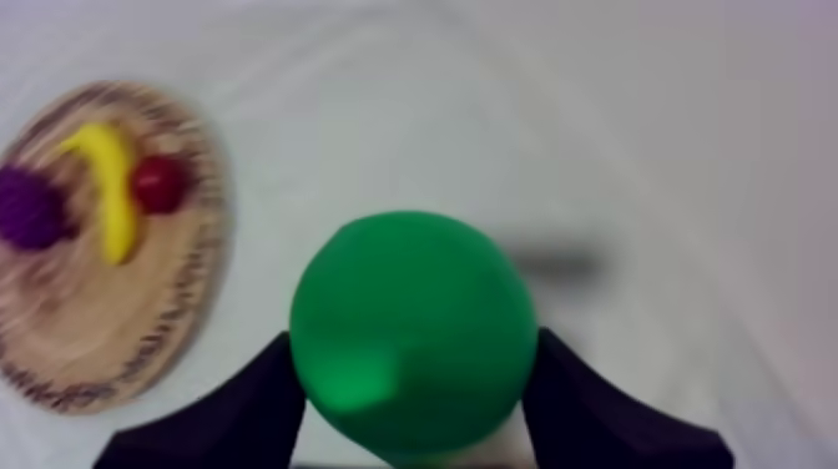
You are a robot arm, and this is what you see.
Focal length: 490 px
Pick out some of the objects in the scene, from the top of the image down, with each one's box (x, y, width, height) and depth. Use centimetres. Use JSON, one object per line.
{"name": "round wooden board", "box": [0, 81, 224, 333], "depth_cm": 32.3}
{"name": "yellow toy banana", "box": [60, 122, 78, 142], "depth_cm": 32.8}
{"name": "red toy apple", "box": [131, 155, 59, 58], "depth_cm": 31.3}
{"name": "purple toy grapes", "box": [0, 166, 67, 85], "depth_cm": 30.2}

